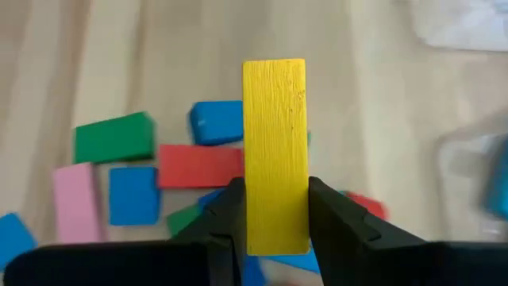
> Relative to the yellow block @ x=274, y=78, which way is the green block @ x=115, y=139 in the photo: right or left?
left
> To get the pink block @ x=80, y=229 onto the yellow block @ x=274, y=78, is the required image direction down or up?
up
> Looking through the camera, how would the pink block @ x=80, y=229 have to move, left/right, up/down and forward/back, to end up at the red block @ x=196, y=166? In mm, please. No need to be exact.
75 mm right, 41 mm up, 14 mm forward
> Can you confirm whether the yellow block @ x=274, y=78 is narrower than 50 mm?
yes
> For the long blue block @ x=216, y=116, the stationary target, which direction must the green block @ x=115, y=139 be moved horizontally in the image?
right
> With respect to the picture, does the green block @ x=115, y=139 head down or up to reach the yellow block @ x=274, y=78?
up
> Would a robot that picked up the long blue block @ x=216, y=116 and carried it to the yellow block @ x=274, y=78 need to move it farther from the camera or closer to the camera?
closer
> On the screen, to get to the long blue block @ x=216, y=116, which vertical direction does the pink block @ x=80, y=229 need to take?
up
